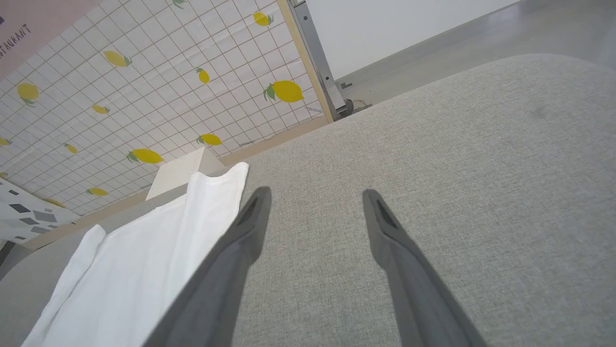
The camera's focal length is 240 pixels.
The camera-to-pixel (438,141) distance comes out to 22.1 cm.
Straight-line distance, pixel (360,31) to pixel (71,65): 89.5 cm.
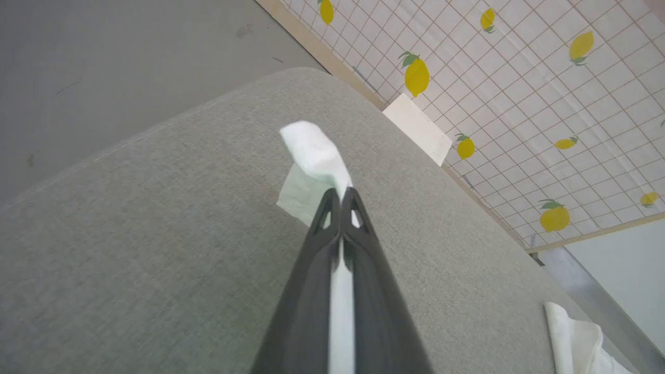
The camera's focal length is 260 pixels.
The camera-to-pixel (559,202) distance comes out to 71.7 cm.
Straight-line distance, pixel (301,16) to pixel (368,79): 30.9 cm.
